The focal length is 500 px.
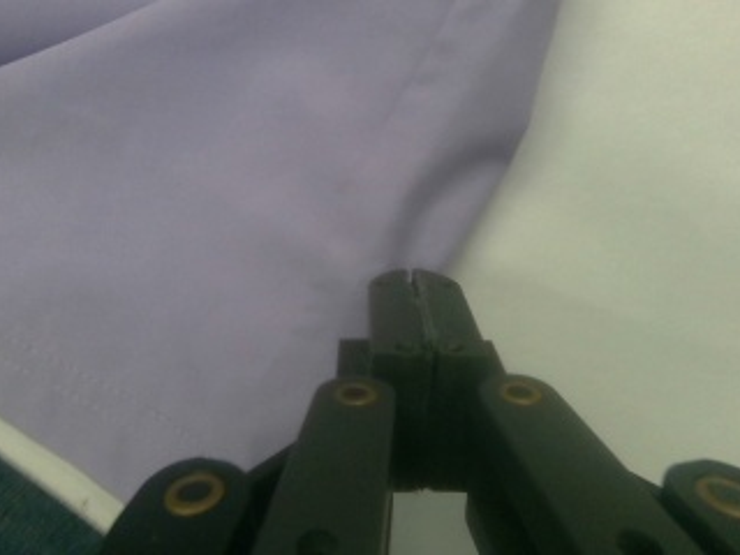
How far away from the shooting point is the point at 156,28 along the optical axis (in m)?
0.135

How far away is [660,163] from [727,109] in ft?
0.071

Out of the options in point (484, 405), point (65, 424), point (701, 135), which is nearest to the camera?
point (484, 405)

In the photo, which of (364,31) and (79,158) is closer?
(364,31)

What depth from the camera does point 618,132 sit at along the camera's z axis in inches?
4.91

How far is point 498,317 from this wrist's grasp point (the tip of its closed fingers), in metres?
0.025

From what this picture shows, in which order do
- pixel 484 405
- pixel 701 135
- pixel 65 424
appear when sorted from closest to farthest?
pixel 484 405 < pixel 65 424 < pixel 701 135

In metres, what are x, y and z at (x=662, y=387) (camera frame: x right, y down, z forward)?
(0.067, 0.025, 0.116)

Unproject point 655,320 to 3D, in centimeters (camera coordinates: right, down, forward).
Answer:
(6.7, 1.0, 11.8)

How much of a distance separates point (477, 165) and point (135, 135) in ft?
0.301

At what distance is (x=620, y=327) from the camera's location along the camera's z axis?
11.8 cm

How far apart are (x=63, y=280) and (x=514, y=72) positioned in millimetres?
108

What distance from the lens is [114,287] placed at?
0.354 ft

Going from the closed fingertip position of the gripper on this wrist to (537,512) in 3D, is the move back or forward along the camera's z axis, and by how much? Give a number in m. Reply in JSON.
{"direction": "back", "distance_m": 0.060}

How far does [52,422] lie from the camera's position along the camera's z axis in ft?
0.338

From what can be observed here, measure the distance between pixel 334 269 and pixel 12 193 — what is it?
0.088 m

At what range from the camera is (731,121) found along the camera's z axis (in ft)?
0.404

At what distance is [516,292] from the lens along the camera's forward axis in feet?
0.399

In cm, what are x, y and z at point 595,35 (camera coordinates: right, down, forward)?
(5.8, -6.2, 12.9)

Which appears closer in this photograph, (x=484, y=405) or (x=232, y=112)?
(x=484, y=405)

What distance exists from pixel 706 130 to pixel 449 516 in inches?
4.31

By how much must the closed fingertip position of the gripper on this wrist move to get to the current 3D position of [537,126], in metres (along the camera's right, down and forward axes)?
(0.034, -0.044, 0.012)

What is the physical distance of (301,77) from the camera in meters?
0.112

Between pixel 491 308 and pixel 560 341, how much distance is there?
1.8 cm

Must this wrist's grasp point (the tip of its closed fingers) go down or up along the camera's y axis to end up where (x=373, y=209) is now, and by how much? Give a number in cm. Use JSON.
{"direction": "up", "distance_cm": 2.0}

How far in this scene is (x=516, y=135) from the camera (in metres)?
0.109
